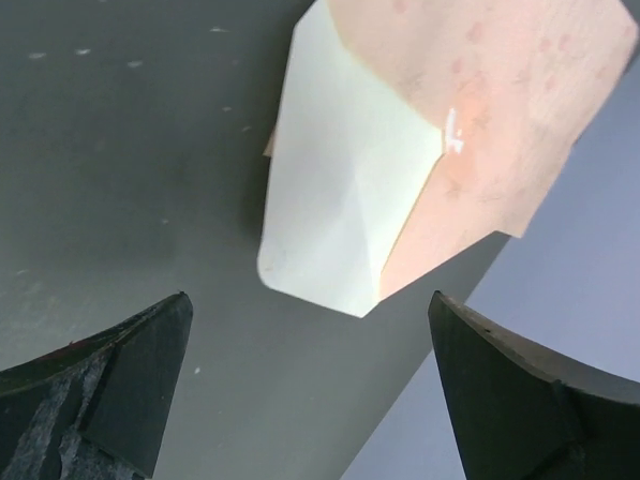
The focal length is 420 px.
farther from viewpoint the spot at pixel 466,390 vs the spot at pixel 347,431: spot at pixel 347,431
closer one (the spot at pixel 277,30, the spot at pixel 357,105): spot at pixel 277,30
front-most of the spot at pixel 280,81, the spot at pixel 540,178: spot at pixel 280,81
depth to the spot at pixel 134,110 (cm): 13.3
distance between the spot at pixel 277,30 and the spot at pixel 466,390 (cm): 13.0
